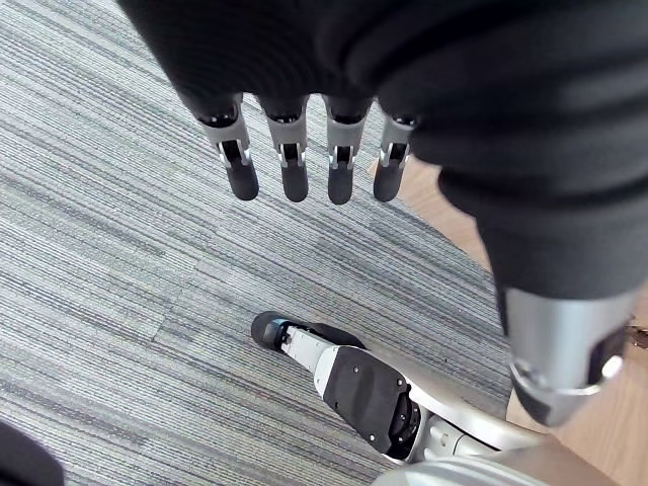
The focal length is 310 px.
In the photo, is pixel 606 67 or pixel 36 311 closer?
pixel 606 67

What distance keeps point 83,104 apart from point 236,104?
1.801ft

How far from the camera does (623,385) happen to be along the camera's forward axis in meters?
0.535

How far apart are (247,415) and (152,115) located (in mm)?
496

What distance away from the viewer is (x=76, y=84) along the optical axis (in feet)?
1.585

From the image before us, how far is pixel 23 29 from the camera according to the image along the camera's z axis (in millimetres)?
477

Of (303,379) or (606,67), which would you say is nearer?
(606,67)

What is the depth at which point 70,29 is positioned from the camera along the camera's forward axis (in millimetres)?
495

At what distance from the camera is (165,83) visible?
51.7cm

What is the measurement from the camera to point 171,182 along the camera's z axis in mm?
493

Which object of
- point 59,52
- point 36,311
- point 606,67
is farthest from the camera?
point 59,52

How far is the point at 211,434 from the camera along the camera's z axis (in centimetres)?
44.5

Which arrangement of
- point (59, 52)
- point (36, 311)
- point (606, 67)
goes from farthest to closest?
point (59, 52) → point (36, 311) → point (606, 67)

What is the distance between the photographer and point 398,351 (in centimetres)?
53.2

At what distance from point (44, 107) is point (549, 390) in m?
0.679

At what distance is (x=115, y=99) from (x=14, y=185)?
19.3cm

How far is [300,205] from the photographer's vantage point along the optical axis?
0.538m

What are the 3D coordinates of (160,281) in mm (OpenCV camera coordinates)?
(-262, 46, 467)

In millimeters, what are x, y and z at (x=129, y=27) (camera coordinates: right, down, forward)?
(-345, -377, 518)

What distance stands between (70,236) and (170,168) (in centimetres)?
17.2

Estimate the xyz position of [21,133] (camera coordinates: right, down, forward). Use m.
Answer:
(-0.465, -0.177, 0.454)

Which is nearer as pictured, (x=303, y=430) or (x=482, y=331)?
(x=303, y=430)

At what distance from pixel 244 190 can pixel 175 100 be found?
466 millimetres
